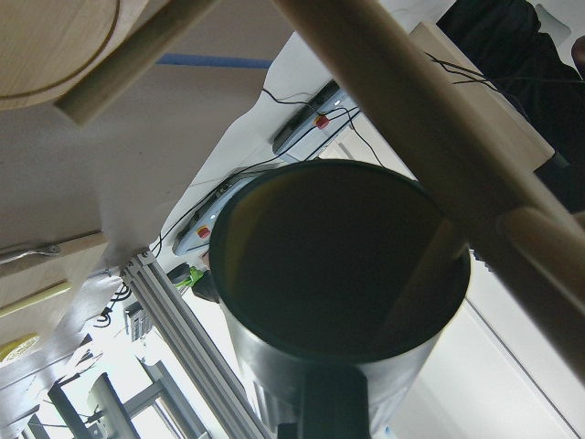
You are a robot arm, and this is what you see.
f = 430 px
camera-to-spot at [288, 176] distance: 15.5 centimetres
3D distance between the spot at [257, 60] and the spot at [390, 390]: 37.9 centimetres
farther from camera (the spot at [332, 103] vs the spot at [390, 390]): The spot at [332, 103]
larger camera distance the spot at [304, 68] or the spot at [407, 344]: The spot at [304, 68]
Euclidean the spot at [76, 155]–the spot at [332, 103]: 61.8 centimetres
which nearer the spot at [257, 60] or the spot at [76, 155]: The spot at [76, 155]
